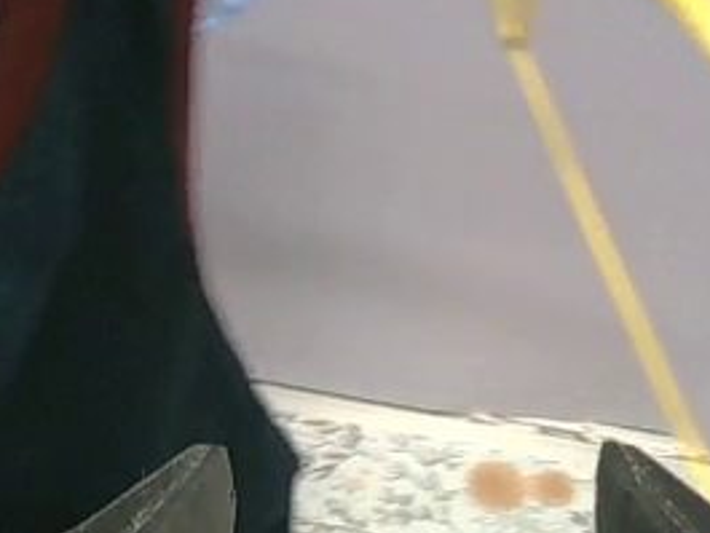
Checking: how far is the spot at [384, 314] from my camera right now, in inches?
It's 28.1 inches away.
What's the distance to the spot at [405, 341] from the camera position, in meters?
Maybe 0.730 meters.
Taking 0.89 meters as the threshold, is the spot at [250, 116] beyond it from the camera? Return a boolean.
False
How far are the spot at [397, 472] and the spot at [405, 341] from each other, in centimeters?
Estimated: 9.0 centimeters.
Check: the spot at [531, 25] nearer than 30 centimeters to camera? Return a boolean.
False
